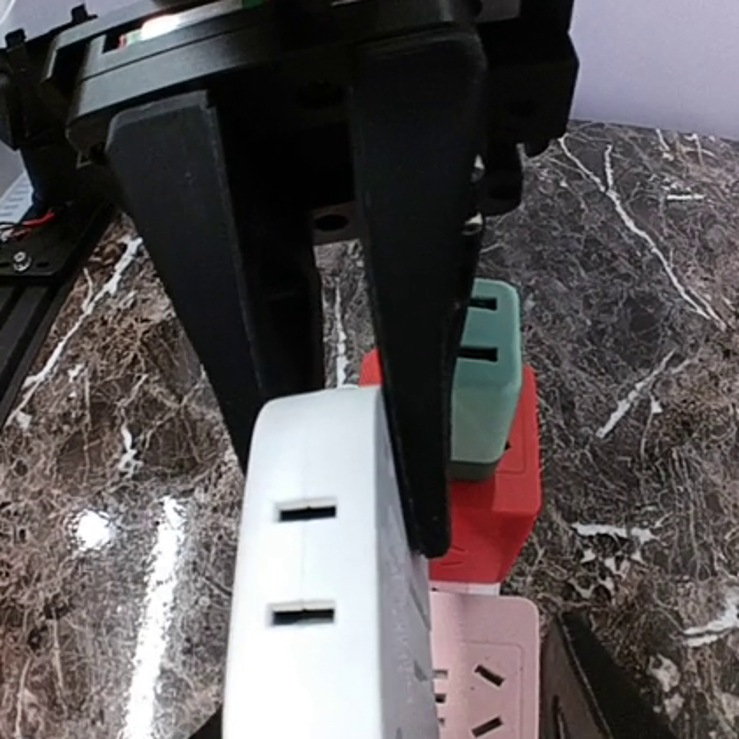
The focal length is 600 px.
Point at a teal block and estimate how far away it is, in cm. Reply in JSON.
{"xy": [488, 369], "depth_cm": 14.5}
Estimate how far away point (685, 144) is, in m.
0.540
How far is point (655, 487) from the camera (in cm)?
27.5
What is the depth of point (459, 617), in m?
0.143
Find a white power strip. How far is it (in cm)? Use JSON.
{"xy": [329, 667], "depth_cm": 5.2}
